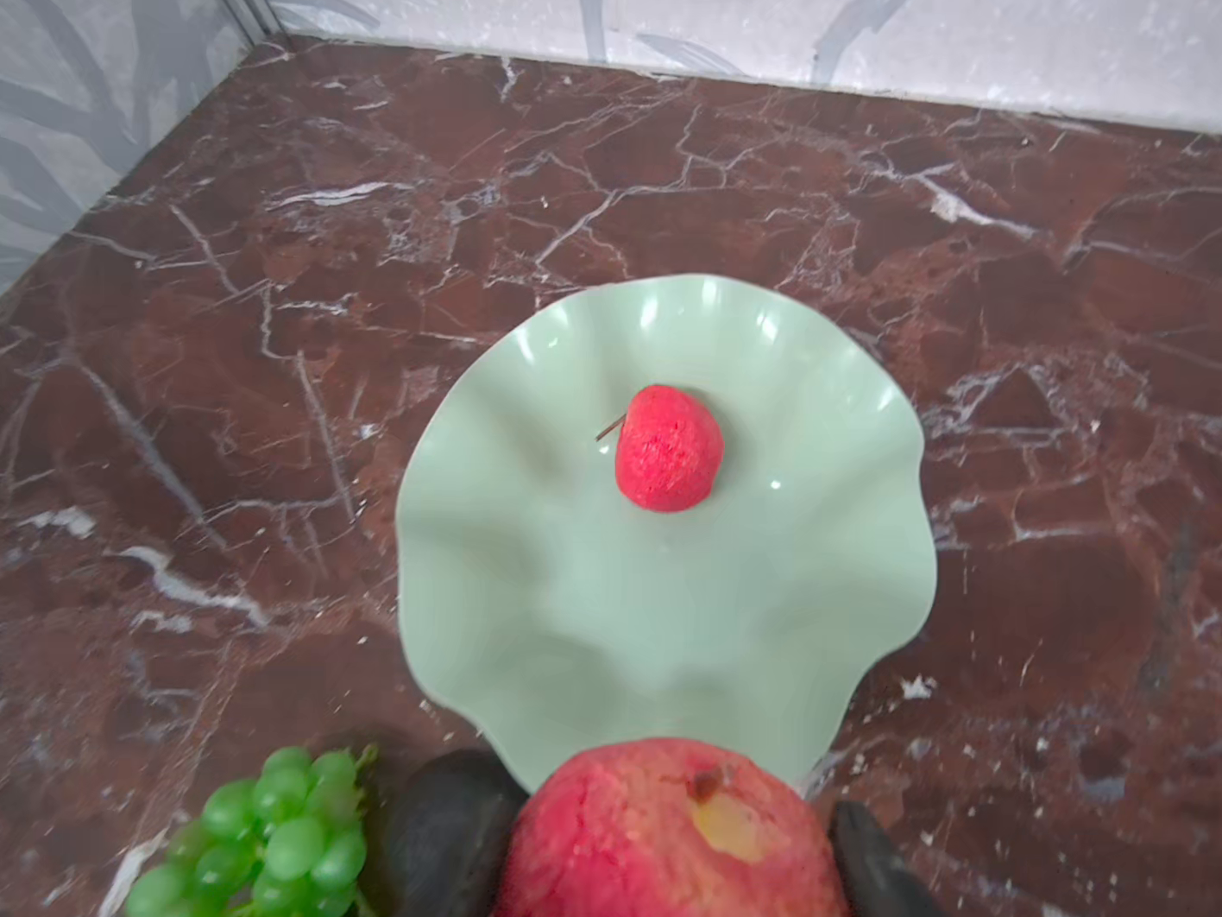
Q1. What's the actual width across the red apple at column 669, row 455? Report lengths in millimetres.
A1. 51 mm.

Q2. What's the straight distance from the red apple at column 669, row 455 over to the fruit bowl at column 594, row 621? Report lengths in millimetres.
A2. 84 mm.

Q3. Tell me the distance from the viewpoint to the fruit bowl at column 594, row 621. Report lengths in millimetres.
A3. 285 mm.

